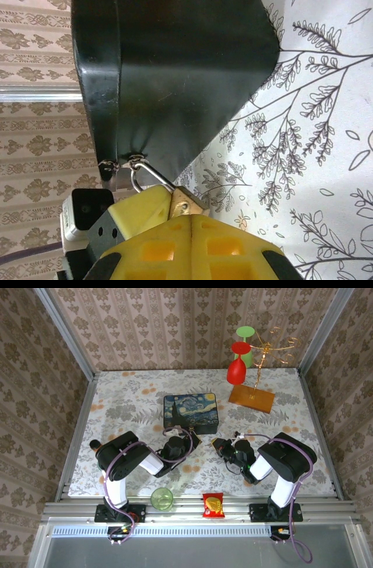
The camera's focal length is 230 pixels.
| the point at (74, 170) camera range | 72.6cm. |
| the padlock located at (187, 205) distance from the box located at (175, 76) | 8.2cm. |
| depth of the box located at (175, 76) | 9.4cm. |
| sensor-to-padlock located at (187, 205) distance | 14.2cm. |
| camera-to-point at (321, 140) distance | 8.6cm. |
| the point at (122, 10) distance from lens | 8.0cm. |
